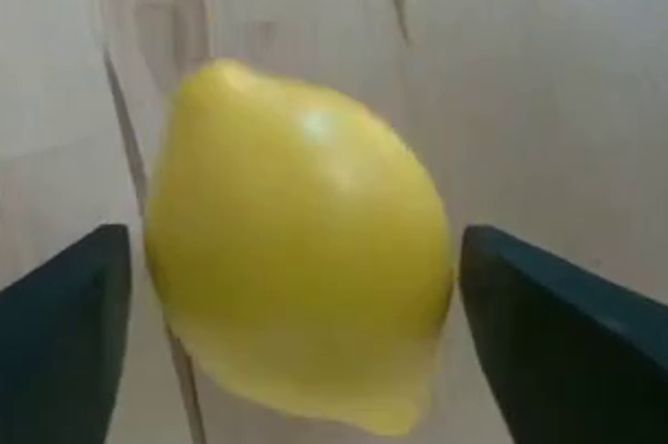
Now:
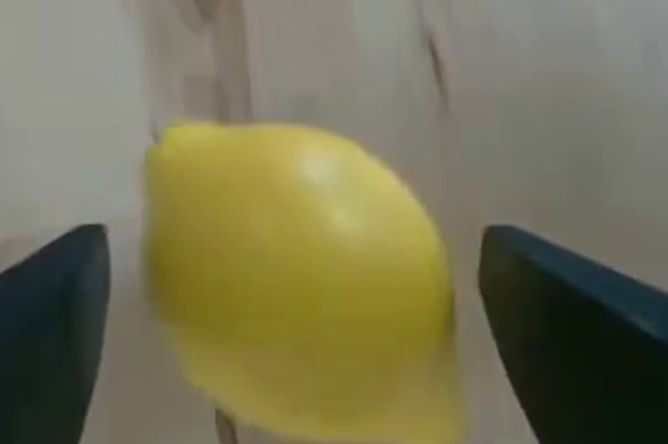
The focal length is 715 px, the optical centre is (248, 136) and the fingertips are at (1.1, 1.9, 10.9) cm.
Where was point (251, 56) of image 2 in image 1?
out of view
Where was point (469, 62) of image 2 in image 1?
out of view
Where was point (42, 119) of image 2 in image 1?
out of view
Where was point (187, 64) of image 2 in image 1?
out of view
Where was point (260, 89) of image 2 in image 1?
[216, 14]
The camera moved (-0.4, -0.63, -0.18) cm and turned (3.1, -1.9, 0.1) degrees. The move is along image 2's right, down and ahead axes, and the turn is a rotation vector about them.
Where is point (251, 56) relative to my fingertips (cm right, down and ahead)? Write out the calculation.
In image 1: out of view, so can't triangulate
Estimated depth: about 13.9 cm
Right of the camera = (x - centre x) * depth / focal length = (251 - 248) * 13.9 / 715 = 0.1 cm
Down from the camera = (y - centre y) * depth / focal length = (56 - 136) * 13.9 / 715 = -1.6 cm
From the fingertips = (right, down, depth) - fingertips = (0.1, -1.6, 13.9) - (1.1, 1.9, 10.9) = (-1.0, -3.5, 3.0) cm
Between the fingers? no
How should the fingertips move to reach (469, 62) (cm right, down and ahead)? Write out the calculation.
In image 1: out of view, so can't triangulate
Estimated depth: about 13.7 cm
Right of the camera = (x - centre x) * depth / focal length = (469 - 248) * 13.7 / 715 = 4.2 cm
Down from the camera = (y - centre y) * depth / focal length = (62 - 136) * 13.7 / 715 = -1.4 cm
From the fingertips = (right, down, depth) - fingertips = (4.2, -1.4, 13.7) - (1.1, 1.9, 10.9) = (3.1, -3.3, 2.8) cm
Between the fingers? no
